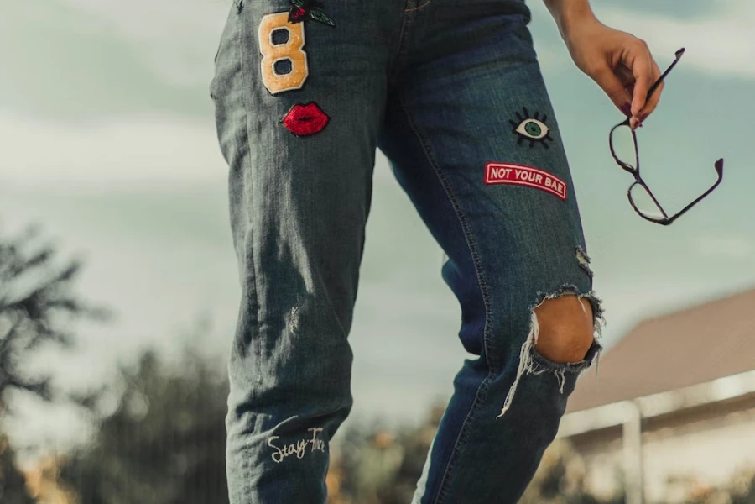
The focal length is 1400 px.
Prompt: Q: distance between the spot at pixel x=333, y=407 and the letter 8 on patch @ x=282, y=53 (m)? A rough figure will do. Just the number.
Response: 0.4

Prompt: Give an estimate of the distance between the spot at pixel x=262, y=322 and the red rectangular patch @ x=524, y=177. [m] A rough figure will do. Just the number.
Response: 0.3

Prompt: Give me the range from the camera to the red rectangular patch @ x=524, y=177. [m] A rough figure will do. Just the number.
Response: 1.6

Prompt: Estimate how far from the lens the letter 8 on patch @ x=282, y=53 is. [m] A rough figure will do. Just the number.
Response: 1.6

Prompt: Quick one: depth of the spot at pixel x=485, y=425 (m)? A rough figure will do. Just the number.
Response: 1.5

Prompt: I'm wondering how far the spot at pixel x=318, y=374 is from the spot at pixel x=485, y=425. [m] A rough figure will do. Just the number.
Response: 0.2

